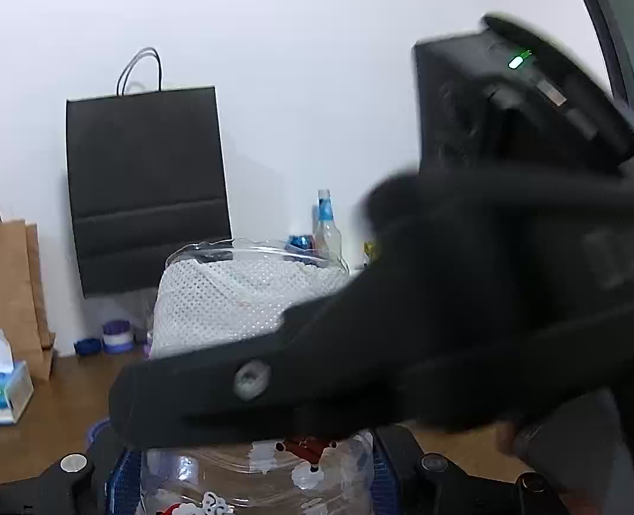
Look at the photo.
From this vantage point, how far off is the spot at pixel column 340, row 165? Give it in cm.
Looks like 87.4 cm.
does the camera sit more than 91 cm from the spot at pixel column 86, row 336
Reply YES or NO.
NO.
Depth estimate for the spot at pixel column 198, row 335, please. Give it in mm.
The depth is 81 mm.
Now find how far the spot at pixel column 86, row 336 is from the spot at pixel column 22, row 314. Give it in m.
It comes to 0.161 m.
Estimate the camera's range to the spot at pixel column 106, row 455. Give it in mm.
I'd estimate 69 mm.
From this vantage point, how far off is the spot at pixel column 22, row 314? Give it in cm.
41.7 cm, roughly.
